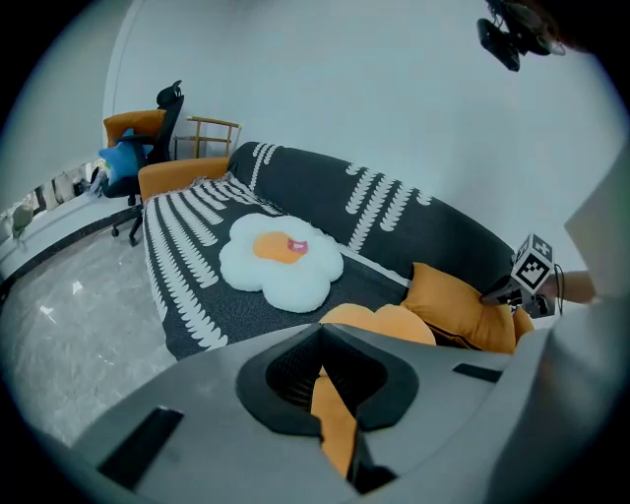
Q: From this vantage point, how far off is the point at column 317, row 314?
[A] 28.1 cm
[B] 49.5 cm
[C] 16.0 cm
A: A
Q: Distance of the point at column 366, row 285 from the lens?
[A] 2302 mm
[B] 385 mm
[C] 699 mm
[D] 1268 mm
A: B
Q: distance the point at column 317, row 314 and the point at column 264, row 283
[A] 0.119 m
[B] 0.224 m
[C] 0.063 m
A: A
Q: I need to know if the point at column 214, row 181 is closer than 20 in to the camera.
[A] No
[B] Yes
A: A
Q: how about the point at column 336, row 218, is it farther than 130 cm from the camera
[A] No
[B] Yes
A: A
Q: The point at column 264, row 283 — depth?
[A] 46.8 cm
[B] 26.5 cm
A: B
